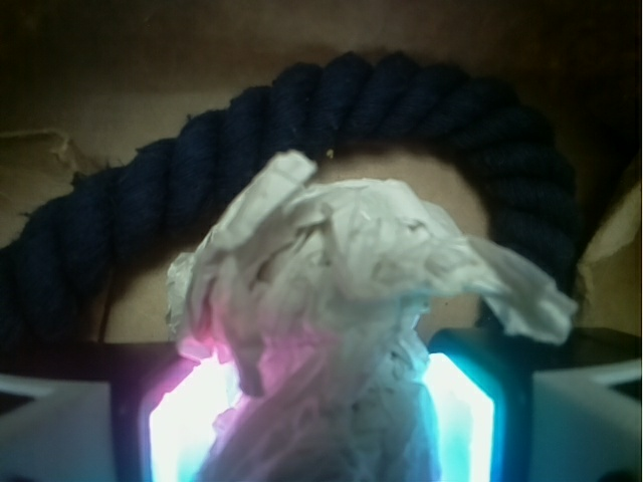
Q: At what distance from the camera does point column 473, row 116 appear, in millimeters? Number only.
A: 91
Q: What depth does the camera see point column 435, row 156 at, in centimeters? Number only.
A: 10.0
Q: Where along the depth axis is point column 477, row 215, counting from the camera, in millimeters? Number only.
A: 100
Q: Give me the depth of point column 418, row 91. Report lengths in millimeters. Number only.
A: 89
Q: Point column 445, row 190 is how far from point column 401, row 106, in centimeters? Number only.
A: 2.9
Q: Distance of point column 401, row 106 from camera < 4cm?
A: no
